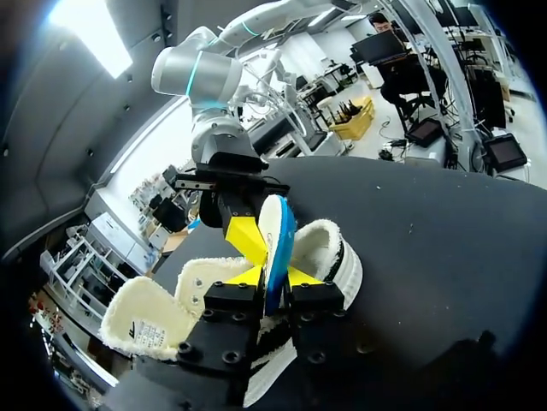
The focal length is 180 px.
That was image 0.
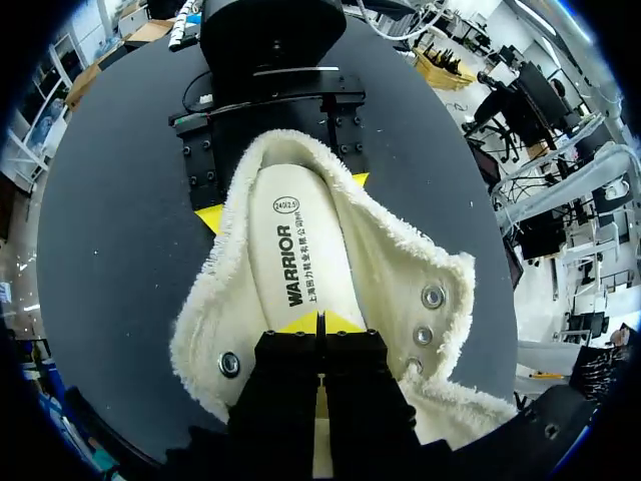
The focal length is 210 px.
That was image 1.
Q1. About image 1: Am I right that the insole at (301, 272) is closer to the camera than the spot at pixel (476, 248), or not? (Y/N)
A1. Y

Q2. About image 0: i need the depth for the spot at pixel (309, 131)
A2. Approximately 185.5 centimetres

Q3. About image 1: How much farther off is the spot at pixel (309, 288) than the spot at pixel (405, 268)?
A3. Approximately 3.1 centimetres

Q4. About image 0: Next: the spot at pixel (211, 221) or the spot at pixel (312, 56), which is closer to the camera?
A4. The spot at pixel (211, 221)

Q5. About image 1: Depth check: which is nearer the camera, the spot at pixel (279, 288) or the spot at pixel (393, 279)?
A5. The spot at pixel (393, 279)

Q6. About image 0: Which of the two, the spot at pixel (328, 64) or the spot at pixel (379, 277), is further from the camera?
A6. The spot at pixel (328, 64)

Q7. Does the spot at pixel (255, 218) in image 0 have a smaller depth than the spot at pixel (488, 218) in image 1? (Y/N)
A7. Y

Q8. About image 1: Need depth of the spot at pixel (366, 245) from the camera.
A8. Approximately 11.2 centimetres

